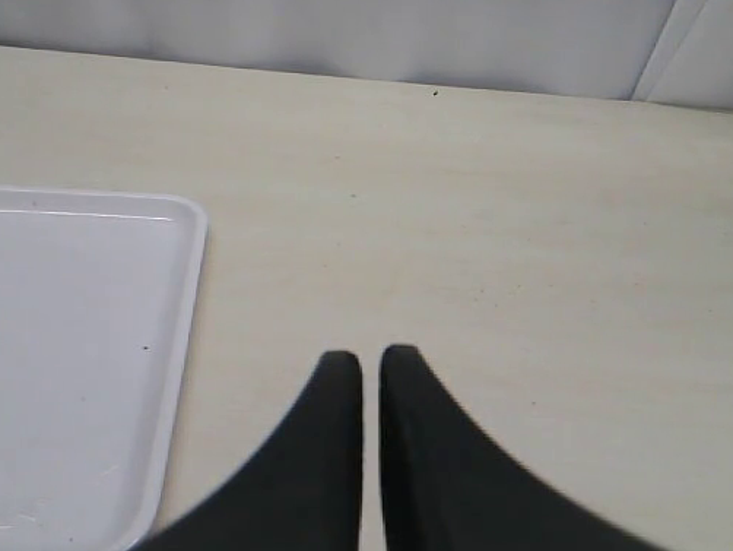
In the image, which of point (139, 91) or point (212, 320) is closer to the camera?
point (212, 320)

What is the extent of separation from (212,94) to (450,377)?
0.37 metres

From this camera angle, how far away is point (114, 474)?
0.34 m

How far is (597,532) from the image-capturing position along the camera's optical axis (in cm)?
6.9

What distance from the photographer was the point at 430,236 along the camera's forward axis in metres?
0.50

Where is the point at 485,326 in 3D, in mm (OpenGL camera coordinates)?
(70, -30, -433)

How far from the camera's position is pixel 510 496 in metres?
0.07

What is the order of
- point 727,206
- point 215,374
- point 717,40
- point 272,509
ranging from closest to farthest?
point 272,509 < point 215,374 < point 727,206 < point 717,40

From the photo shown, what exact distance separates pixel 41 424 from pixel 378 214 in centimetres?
26.2

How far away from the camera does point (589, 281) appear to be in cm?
48.2

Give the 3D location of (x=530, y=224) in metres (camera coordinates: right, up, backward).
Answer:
(0.119, 0.037, -0.527)

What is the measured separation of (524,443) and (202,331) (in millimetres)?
181

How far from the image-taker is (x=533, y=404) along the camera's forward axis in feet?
1.27

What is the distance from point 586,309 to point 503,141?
219 millimetres

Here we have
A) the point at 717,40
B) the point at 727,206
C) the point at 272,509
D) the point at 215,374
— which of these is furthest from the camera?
the point at 717,40

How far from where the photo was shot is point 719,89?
0.69 metres

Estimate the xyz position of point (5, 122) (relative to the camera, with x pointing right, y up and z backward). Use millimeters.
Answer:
(-281, 119, -549)

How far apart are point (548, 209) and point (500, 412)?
0.22 m

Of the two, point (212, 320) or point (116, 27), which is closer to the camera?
point (212, 320)

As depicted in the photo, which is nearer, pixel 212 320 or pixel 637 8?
pixel 212 320

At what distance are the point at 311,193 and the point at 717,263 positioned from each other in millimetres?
291

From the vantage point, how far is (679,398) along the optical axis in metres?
0.41

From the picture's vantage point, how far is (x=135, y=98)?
61.1cm
